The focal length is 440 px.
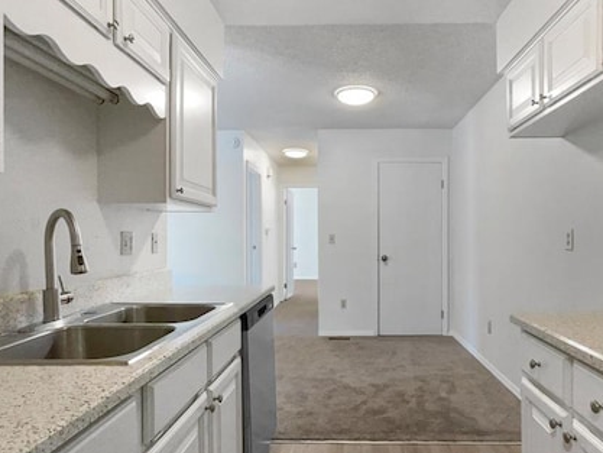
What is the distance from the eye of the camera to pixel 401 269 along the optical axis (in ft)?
16.5

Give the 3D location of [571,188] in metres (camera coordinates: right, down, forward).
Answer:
(1.51, -0.21, 2.33)

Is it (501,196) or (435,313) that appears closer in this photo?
(501,196)

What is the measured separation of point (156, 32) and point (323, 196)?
11.1ft

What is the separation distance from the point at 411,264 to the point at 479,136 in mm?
1705

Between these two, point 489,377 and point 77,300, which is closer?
point 77,300

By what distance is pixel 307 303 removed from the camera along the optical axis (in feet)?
24.8

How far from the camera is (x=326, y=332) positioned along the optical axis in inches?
201

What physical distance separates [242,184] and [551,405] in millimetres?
4560

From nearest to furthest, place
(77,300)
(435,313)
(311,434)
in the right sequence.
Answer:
(77,300)
(311,434)
(435,313)

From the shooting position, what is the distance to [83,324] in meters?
1.57

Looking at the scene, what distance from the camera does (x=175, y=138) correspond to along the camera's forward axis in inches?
79.6

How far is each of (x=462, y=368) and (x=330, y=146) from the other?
2.74 m

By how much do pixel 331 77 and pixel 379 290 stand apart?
263 cm

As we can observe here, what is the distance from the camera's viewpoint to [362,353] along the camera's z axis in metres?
4.33

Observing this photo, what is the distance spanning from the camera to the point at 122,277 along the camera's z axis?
87.4 inches

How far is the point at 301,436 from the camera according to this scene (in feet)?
8.69

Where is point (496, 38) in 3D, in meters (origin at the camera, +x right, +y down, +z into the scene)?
(1.16, -1.11, 2.49)

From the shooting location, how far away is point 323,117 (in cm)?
457

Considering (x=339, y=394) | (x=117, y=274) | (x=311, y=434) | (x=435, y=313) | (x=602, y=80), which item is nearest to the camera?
(x=602, y=80)

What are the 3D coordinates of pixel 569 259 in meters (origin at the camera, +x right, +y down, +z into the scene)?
(1.51, 0.19, 2.36)

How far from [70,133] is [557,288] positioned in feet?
8.65
